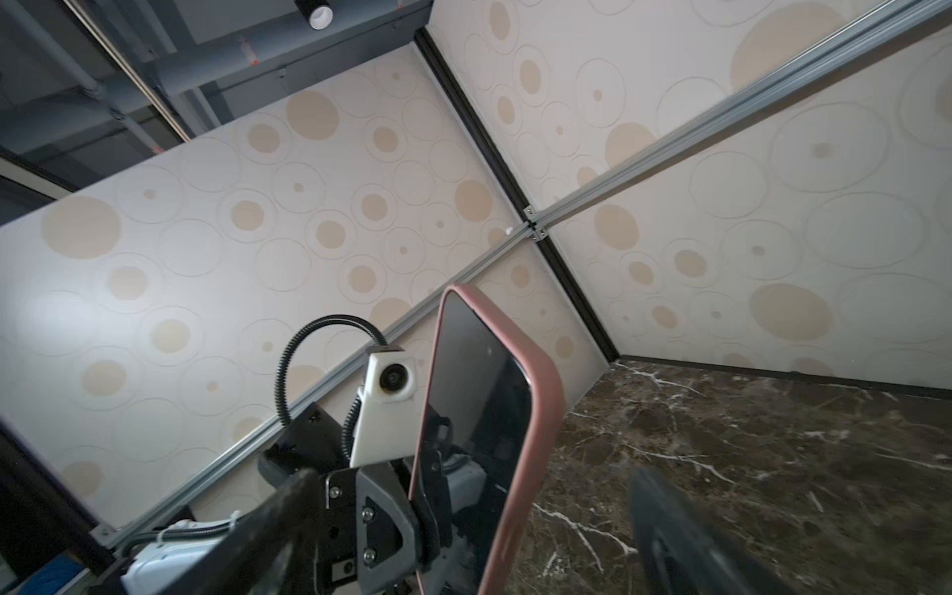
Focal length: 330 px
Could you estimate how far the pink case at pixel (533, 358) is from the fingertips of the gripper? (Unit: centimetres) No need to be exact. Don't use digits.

four centimetres

